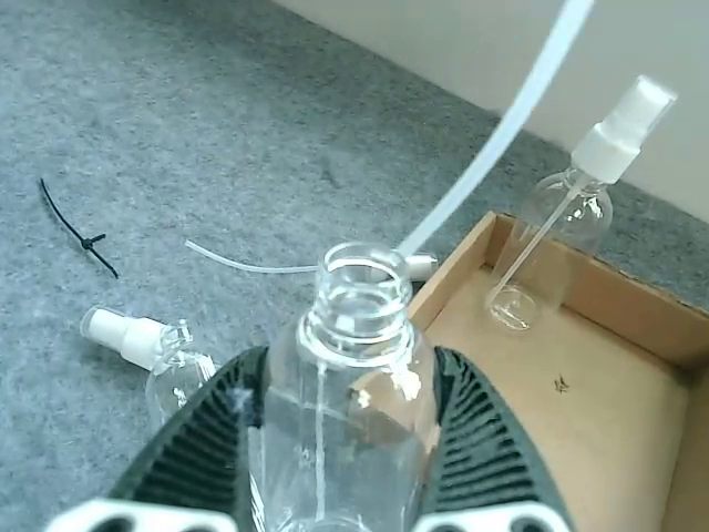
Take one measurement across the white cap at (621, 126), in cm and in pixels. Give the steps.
Physical size ≈ 1.8 cm
Opposite edges: (607, 115), (642, 143)
Apparent size = √((642 - 607)² + (143 - 115)²) = 45 px
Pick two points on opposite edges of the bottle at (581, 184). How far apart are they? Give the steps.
Physical size ≈ 14.5 cm
Opposite edges: (508, 326), (636, 80)
Apparent size = √((636 - 508)² + (326 - 80)²) = 277 px
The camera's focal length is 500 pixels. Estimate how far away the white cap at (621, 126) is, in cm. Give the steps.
Distance from the camera = focal length × physical size / apparent size = 500 × 1.8 / 45 = 20.0 cm
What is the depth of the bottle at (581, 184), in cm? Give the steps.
Distance from the camera = focal length × physical size / apparent size = 500 × 14.5 / 277 = 26.2 cm
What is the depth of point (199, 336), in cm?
26.5
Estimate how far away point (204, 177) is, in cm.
35.4
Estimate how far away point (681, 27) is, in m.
0.351
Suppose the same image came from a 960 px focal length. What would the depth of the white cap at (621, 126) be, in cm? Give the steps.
Distance from the camera = focal length × physical size / apparent size = 960 × 1.8 / 45 = 38.4 cm
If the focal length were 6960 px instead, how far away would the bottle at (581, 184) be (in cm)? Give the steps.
Distance from the camera = focal length × physical size / apparent size = 6960 × 14.5 / 277 = 364.3 cm
